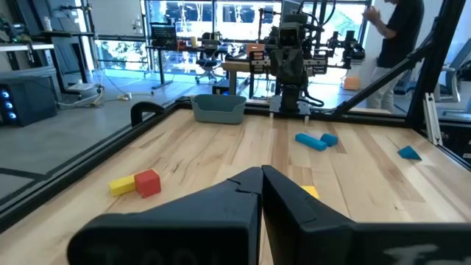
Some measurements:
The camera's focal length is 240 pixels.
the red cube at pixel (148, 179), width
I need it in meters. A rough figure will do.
0.04 m

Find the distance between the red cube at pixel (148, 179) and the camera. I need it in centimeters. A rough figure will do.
37 cm

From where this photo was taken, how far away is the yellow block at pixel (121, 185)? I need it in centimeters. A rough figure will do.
37 cm

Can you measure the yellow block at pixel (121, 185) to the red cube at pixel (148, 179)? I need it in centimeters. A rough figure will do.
4 cm

